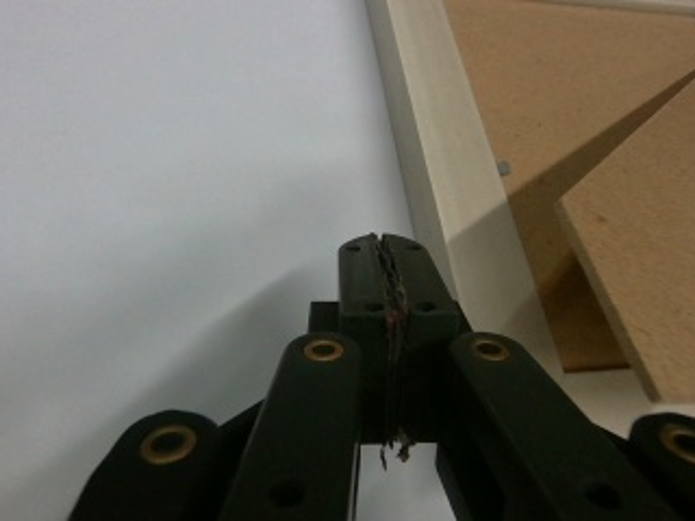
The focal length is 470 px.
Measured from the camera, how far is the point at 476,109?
0.510 ft

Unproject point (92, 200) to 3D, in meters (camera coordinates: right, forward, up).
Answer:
(-0.075, 0.136, 0.018)

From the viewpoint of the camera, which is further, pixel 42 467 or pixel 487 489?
pixel 42 467

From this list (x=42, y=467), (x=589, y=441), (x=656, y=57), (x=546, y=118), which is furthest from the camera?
(x=656, y=57)

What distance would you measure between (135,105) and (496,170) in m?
0.119

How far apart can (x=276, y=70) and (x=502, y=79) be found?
82 millimetres

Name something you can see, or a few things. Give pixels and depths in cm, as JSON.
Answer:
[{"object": "pale wooden rail", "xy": [433, 163], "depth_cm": 14.0}]

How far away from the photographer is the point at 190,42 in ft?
0.573

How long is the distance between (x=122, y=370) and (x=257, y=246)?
4.9cm

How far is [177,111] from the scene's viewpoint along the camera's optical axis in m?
0.157

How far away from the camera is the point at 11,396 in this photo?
0.108 metres

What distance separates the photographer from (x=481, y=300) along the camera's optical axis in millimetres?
122

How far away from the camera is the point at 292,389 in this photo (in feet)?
0.213

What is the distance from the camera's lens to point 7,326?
4.52 inches

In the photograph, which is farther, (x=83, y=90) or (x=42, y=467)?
(x=83, y=90)

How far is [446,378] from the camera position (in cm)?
7.6

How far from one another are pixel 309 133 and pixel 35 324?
10.0 cm

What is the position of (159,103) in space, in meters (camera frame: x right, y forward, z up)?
(-0.064, 0.158, 0.054)
